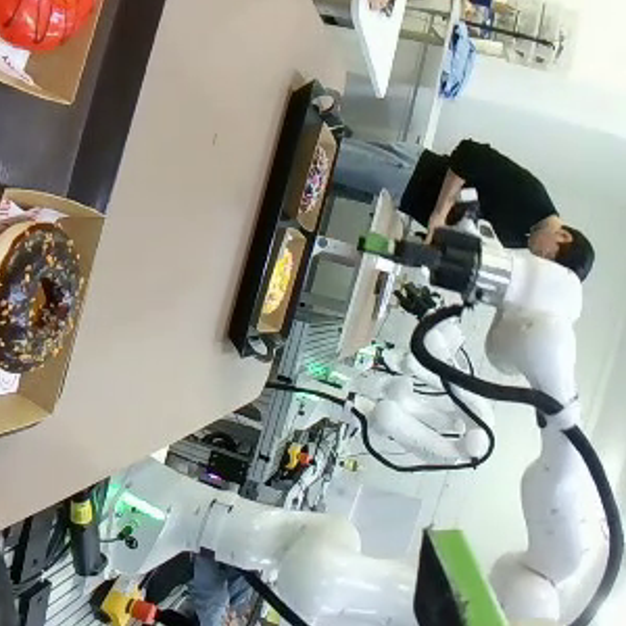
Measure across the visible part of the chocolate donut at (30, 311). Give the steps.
True span ~ 9.1 cm
Edge pixels: (8, 370), (50, 224)
Apparent span = sqrt((50 - 8)**2 + (370 - 224)**2) = 152 px
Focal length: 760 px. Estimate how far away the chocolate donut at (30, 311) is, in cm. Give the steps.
Depth = focal length * true span / apparent span = 760 * 9.1 / 152 = 45.5 cm
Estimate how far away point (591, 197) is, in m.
4.771
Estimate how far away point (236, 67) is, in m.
0.747
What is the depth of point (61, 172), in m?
0.491
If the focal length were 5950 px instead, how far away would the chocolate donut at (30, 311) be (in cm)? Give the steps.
Depth = focal length * true span / apparent span = 5950 * 9.1 / 152 = 356.2 cm
